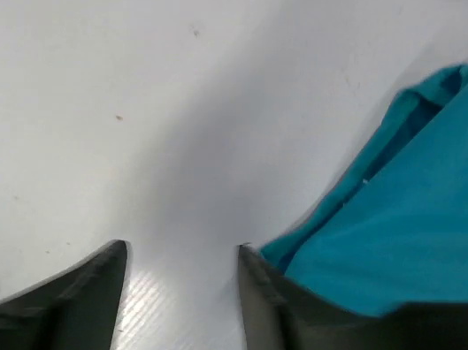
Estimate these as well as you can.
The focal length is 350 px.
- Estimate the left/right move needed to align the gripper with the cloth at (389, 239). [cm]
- 13.1 cm to the right.
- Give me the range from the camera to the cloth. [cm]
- 22.7 cm.
